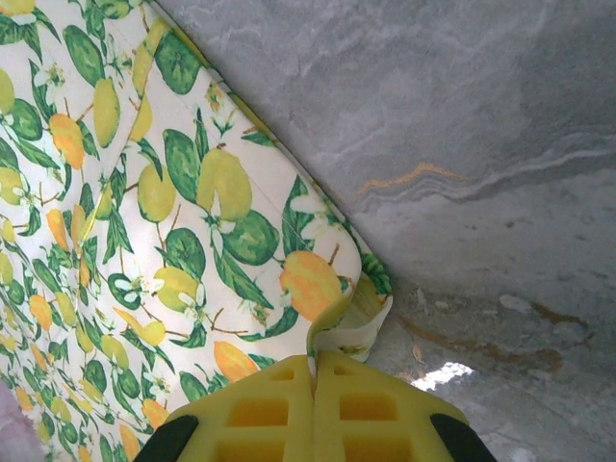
**Which one is more in the foreground, the spot at pixel (600, 324) or the spot at pixel (311, 311)? Reply in plain English.**
It looks like the spot at pixel (600, 324) is nearer.

**Which one is more in the foreground, the spot at pixel (273, 54) or the spot at pixel (102, 115)? Reply in plain English.**
It looks like the spot at pixel (273, 54) is nearer.

**Which one is more in the foreground, the spot at pixel (150, 372) or the spot at pixel (592, 23)? Reply in plain English.**
It looks like the spot at pixel (592, 23) is nearer.

**How far is the spot at pixel (453, 96) from where the picture was taken? Answer in centimetres. Reply in plain English.**
Close to 7.6 cm.

**How far is the spot at pixel (102, 115) located from the spot at pixel (273, 54)? Answer in centimetres. Reply in plain English.**
Around 8.0 cm, point to point.

